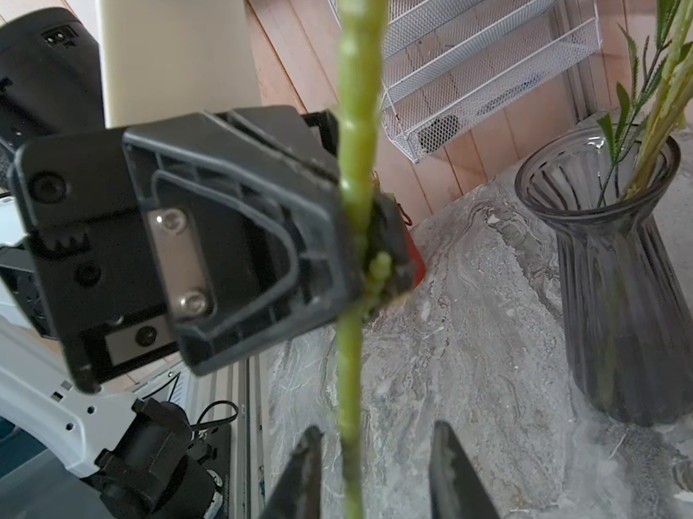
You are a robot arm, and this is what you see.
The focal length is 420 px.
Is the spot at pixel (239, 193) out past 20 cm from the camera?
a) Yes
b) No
b) No
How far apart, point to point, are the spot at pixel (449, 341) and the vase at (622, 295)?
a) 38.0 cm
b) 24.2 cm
b) 24.2 cm
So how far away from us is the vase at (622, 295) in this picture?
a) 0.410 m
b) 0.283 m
b) 0.283 m
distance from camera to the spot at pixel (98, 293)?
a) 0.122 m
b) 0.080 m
a) 0.122 m
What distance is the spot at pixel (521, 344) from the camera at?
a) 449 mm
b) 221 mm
a) 449 mm
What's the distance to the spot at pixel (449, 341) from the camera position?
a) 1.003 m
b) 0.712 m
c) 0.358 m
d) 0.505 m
d) 0.505 m
